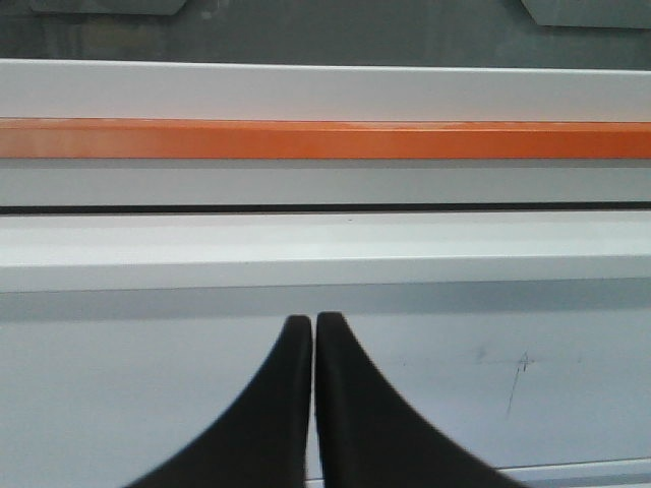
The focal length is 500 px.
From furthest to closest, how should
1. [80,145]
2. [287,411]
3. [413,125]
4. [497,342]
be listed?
[497,342]
[413,125]
[80,145]
[287,411]

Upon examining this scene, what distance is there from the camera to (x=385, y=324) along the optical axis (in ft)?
1.170

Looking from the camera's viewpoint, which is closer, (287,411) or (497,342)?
(287,411)

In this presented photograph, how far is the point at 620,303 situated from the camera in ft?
1.215

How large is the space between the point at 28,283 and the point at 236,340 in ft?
0.442

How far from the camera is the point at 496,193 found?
379 mm

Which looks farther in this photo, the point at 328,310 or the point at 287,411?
the point at 328,310

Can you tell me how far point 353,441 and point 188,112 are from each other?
0.302m

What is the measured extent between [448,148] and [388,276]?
9.7 cm

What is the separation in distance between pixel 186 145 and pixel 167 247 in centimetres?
6.7

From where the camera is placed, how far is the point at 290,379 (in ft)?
0.281

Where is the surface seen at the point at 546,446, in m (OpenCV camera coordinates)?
(0.195, 0.184, 0.418)

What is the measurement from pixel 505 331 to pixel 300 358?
318mm

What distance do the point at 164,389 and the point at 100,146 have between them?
0.569 feet

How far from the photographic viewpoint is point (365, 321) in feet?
1.161

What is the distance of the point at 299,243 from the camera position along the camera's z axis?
0.332m

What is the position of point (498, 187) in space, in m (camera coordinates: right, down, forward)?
(0.140, -0.029, 0.375)

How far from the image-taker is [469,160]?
14.11 inches

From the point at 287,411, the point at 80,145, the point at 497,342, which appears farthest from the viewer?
the point at 497,342

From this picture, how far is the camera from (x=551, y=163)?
366mm

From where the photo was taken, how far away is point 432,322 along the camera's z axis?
1.185 feet

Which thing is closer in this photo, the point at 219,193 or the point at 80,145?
the point at 80,145

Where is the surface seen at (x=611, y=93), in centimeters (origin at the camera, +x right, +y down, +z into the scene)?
(21.3, -9.5, 35.6)
